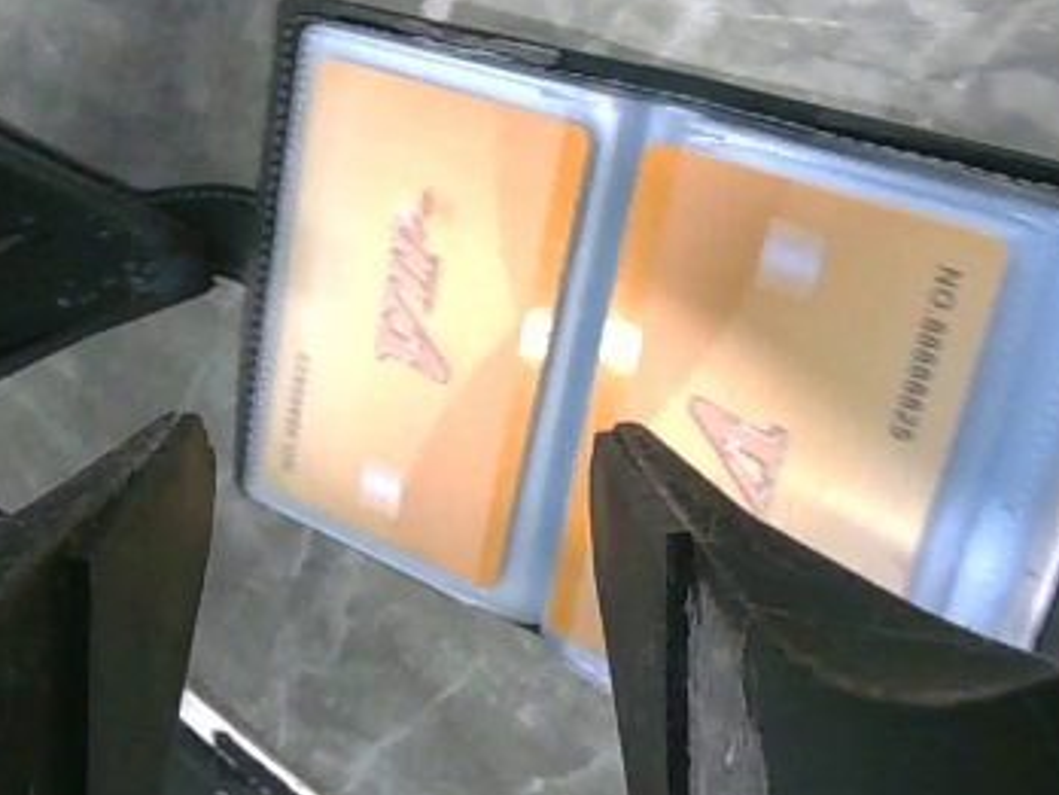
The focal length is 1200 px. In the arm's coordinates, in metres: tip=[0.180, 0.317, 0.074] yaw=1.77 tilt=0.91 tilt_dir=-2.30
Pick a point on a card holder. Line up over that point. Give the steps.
Card holder: at (941, 351)
Where the gripper would land: (622, 356)
Gap right in the picture ≈ 0.047 m
Gap up in the picture ≈ 0.008 m
Picture right, in the arm's axes = (cos(yaw), sin(yaw)) = (cos(1.77), sin(1.77)) = (-0.198, 0.980)
Picture up, in the arm's axes = (-sin(yaw), cos(yaw)) = (-0.980, -0.198)
Move = gap right * picture right + gap up * picture up = 0.047 * (-0.198, 0.980) + 0.008 * (-0.980, -0.198) = (-0.017, 0.044) m
Target = tip + move = (0.180, 0.317) + (-0.017, 0.044) = (0.163, 0.361) m
Distance to move = sqrt((-0.017)^2 + 0.044^2) = 0.047 m
Lined up before moving (within 0.02 m)? 0.047 >= 0.02, so no
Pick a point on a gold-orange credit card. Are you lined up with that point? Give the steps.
Gold-orange credit card: at (433, 214)
Where the gripper would land: (622, 356)
Gap right in the picture ≈ -0.039 m
Gap up in the picture ≈ 0.019 m
Picture right, in the arm's axes = (cos(yaw), sin(yaw)) = (cos(1.77), sin(1.77)) = (-0.198, 0.980)
Picture up, in the arm's axes = (-sin(yaw), cos(yaw)) = (-0.980, -0.198)
Move = gap right * picture right + gap up * picture up = -0.039 * (-0.198, 0.980) + 0.019 * (-0.980, -0.198) = (-0.011, -0.042) m
Target = tip + move = (0.180, 0.317) + (-0.011, -0.042) = (0.169, 0.275) m
Distance to move = sqrt((-0.011)^2 + (-0.042)^2) = 0.043 m
Lined up (within 0.02 m)? 0.043 >= 0.02, so no
